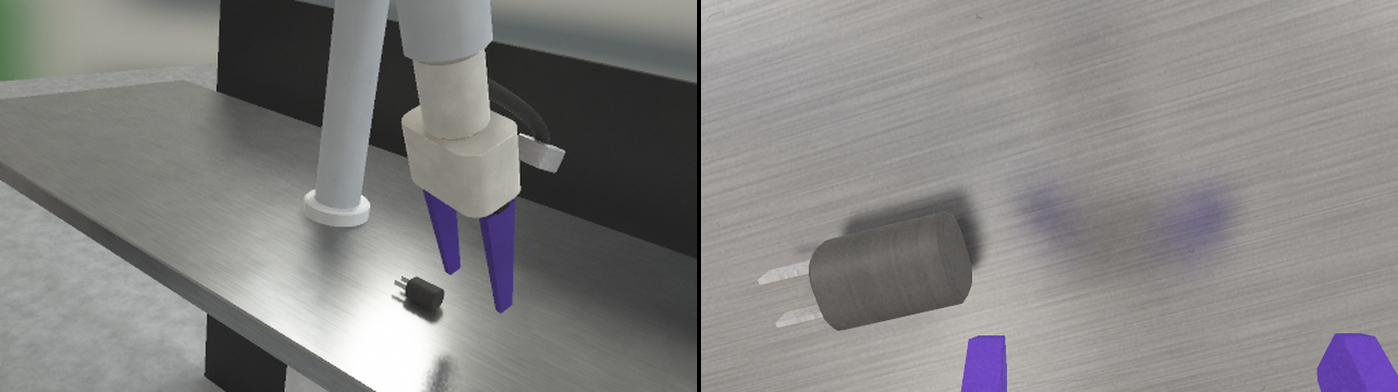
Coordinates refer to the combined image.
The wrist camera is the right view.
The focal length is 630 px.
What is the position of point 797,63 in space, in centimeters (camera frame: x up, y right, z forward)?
(3.5, -6.5, 16.2)

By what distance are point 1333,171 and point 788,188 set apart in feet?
0.479

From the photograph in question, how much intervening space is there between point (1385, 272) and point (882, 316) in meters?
0.135

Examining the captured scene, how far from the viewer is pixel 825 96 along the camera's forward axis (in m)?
0.165

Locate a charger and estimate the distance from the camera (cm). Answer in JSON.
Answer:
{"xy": [882, 273], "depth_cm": 15.4}

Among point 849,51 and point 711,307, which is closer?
point 849,51

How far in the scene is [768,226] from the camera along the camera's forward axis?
0.575ft

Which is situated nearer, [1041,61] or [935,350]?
[1041,61]

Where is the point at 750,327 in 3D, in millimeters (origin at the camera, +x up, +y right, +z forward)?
(-38, -88, 184)

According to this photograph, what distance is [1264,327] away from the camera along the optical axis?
0.178 meters

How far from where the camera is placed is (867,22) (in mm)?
159

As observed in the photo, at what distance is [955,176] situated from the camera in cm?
16.9

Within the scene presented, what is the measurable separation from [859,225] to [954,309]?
36 millimetres

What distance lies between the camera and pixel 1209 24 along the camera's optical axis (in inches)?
6.14

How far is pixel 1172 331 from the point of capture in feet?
0.588

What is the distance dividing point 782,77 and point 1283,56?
5.07 inches

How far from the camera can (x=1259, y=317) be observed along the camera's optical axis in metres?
0.177
